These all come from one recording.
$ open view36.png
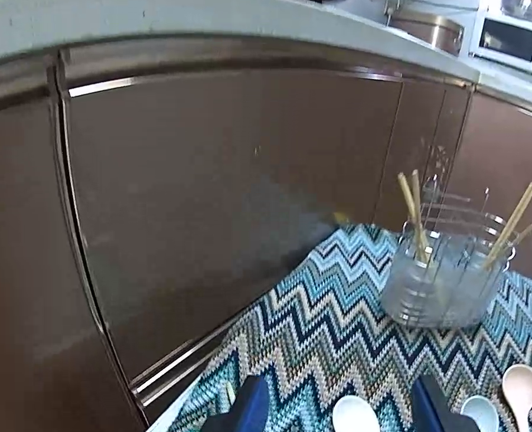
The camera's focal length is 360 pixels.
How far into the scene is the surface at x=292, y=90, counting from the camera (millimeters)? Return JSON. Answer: {"result_mm": 391}
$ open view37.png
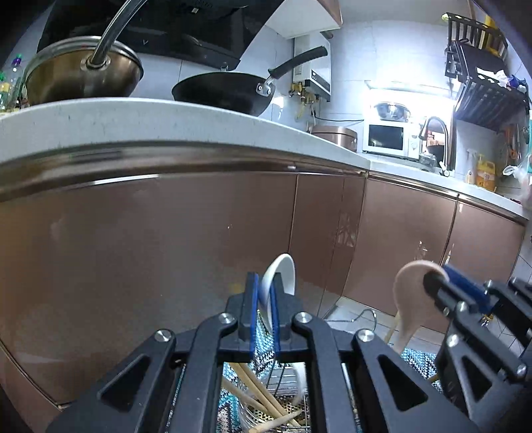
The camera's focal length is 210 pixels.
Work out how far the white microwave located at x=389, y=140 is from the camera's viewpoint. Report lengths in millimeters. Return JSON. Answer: {"result_mm": 1108}
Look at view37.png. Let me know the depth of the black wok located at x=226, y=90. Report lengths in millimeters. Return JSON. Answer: {"result_mm": 435}
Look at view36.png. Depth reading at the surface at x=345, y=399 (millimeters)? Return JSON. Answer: {"result_mm": 282}
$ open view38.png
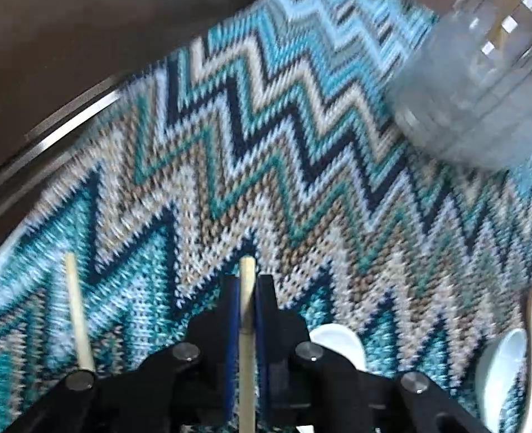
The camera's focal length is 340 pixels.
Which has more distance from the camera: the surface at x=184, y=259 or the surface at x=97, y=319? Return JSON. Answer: {"result": "surface at x=184, y=259"}
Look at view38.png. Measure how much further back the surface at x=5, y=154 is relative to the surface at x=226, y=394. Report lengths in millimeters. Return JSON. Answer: {"result_mm": 104}
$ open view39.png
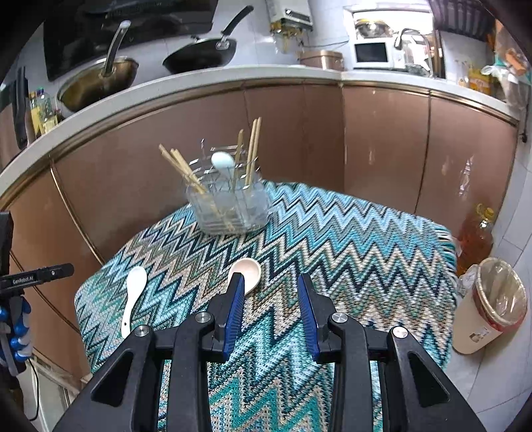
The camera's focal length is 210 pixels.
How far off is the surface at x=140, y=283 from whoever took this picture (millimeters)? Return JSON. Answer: {"result_mm": 289}
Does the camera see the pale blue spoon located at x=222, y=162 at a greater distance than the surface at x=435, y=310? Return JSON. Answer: {"result": true}
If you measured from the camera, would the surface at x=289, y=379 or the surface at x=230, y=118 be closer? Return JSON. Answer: {"result": "surface at x=289, y=379"}
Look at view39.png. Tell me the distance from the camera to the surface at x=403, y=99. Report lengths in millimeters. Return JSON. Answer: {"result_mm": 628}
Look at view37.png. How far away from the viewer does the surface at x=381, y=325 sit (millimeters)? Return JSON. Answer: {"result_mm": 860}
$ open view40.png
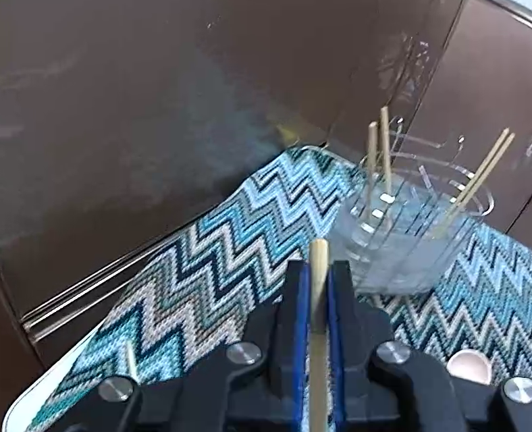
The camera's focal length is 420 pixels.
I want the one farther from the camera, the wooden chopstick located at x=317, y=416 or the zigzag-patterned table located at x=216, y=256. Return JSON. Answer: {"result": "zigzag-patterned table"}
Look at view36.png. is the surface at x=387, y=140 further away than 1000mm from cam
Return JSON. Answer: {"result": false}
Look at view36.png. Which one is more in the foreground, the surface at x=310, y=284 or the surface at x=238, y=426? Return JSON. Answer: {"result": "surface at x=238, y=426"}
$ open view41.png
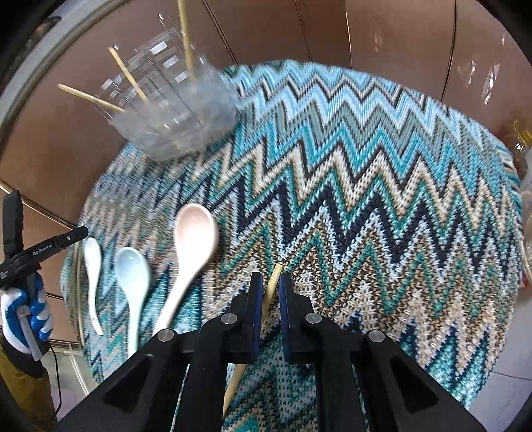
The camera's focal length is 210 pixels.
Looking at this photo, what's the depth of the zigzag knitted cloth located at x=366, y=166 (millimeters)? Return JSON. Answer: {"result_mm": 155}
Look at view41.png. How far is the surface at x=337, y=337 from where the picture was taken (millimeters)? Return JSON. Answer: {"result_mm": 61}
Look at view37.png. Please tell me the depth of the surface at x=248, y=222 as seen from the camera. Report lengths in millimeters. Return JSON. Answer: {"result_mm": 320}
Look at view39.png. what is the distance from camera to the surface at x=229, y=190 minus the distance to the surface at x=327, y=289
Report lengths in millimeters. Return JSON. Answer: {"result_mm": 72}
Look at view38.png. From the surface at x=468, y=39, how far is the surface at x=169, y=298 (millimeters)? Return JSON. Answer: {"result_mm": 201}
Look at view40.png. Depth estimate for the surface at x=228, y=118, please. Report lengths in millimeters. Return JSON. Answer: {"result_mm": 439}
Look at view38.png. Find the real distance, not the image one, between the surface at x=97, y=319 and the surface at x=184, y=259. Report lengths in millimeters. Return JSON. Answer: {"result_mm": 47}
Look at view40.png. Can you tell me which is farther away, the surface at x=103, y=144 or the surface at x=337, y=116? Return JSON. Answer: {"result": "surface at x=337, y=116"}
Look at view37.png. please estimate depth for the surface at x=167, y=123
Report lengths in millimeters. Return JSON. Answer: {"result_mm": 175}
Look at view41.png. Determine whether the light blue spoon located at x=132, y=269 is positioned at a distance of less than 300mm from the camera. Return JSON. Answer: {"result": true}
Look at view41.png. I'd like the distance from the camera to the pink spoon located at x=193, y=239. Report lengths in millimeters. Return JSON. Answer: {"result_mm": 159}
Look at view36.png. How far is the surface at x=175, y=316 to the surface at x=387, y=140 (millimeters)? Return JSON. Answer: {"result_mm": 488}
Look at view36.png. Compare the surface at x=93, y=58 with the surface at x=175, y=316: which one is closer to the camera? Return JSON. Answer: {"result": "surface at x=93, y=58"}
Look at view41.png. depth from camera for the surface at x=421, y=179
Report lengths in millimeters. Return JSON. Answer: {"result_mm": 136}
